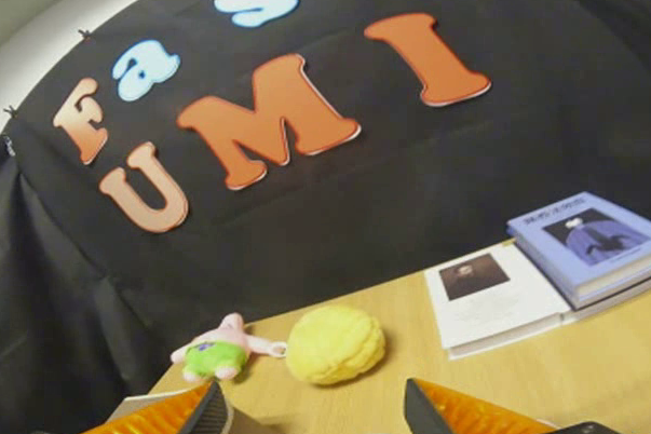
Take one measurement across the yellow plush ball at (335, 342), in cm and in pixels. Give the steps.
Physical span ≈ 13.9 cm
Endpoints: (285, 358), (380, 329)
Span in the image = √((380 - 285)² + (358 - 329)²) = 99 px
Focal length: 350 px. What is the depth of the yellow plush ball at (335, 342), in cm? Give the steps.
Distance from the camera = focal length · physical span / span in the image = 350 · 13.9 / 99 = 49.1 cm
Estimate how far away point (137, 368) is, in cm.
108.4
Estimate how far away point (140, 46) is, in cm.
66.9
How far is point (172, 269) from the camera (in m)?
1.006
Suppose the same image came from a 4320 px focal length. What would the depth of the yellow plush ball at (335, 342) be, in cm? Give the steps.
Distance from the camera = focal length · physical span / span in the image = 4320 · 13.9 / 99 = 606.5 cm
